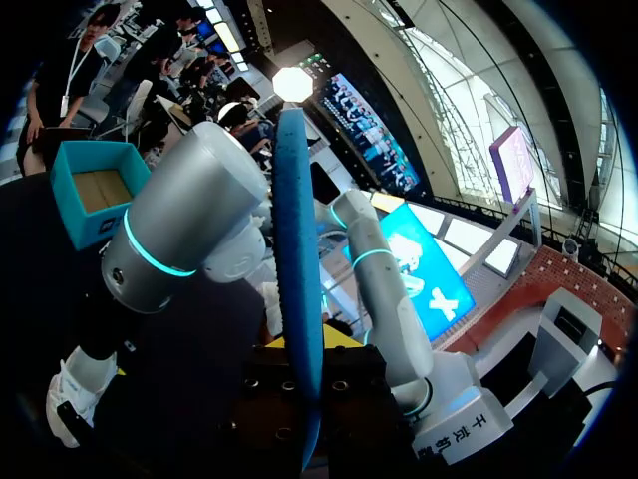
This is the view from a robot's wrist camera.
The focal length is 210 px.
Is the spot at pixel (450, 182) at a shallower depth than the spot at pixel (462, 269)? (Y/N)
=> N
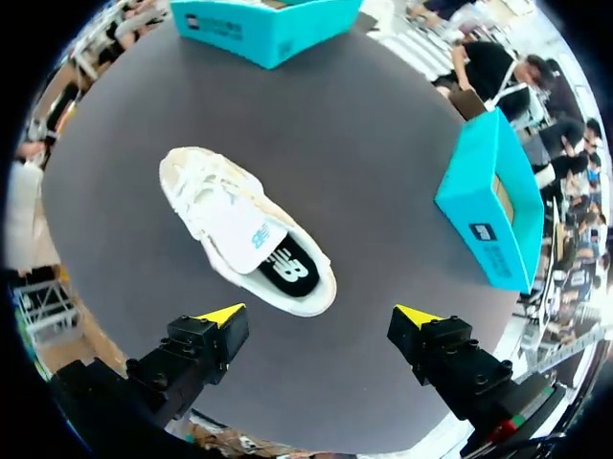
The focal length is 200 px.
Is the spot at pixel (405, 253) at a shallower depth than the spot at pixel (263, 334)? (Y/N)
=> N
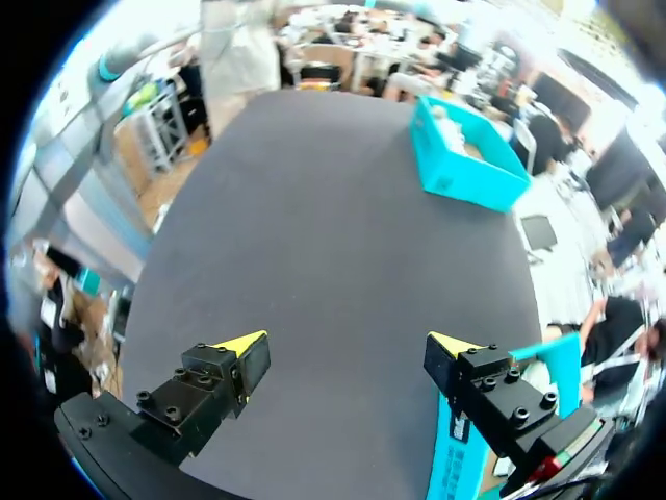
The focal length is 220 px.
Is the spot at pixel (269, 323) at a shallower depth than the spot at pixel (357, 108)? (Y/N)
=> Y
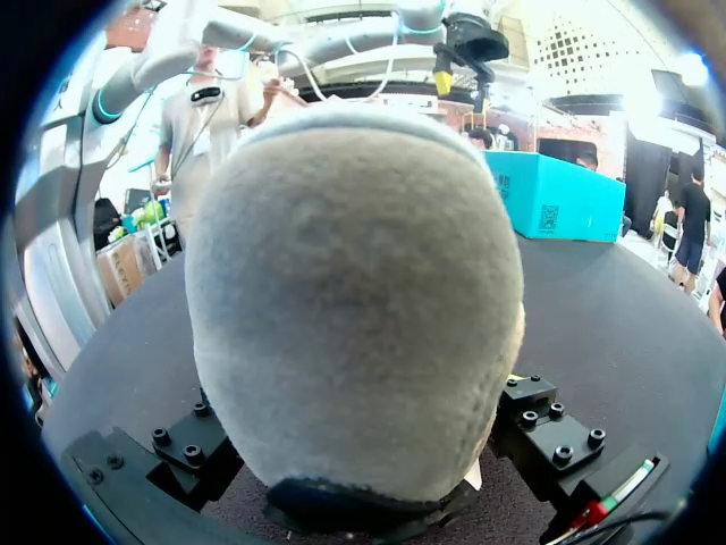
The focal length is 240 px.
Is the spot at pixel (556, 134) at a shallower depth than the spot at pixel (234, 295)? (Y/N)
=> N
